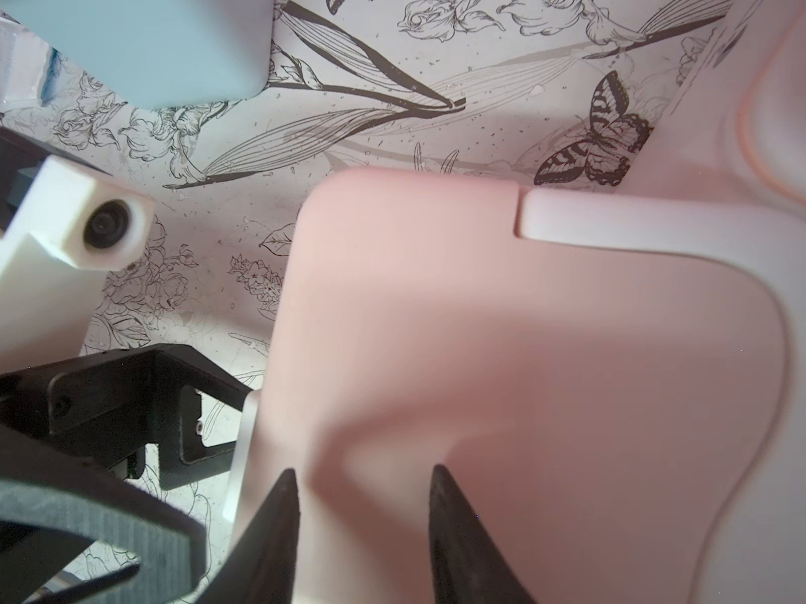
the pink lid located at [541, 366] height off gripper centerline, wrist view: Up 2.9 cm.
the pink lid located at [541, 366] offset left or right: Right 5.0 cm.
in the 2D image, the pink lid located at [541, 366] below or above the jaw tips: Above.
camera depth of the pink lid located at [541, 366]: 9.5 cm.
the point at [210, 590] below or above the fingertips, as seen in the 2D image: Below.
